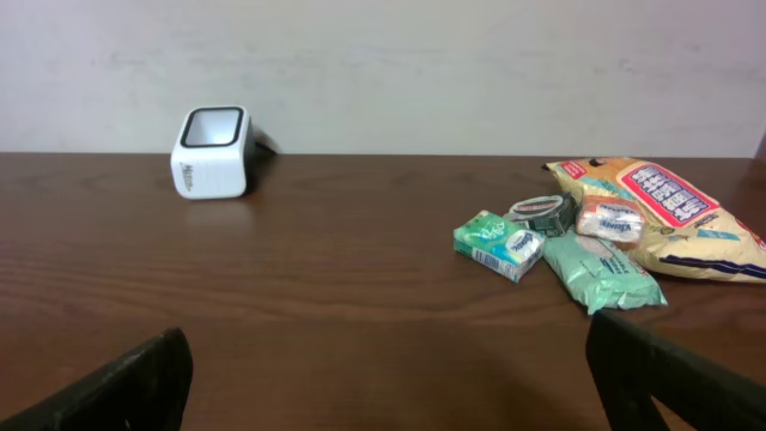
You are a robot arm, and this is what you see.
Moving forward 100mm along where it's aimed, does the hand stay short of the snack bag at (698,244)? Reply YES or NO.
YES
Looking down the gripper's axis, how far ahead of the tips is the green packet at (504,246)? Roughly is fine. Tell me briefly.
Approximately 249mm.
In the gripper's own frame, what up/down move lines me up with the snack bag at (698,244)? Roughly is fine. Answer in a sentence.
Move the gripper 88mm down.
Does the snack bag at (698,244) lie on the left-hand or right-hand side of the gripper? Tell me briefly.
Right, judging by the image.
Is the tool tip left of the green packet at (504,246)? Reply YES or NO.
YES
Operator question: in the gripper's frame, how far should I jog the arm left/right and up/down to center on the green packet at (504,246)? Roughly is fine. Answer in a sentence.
Move 116mm to the right and 108mm down.
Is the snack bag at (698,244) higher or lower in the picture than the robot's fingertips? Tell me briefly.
The snack bag at (698,244) is higher in the picture.
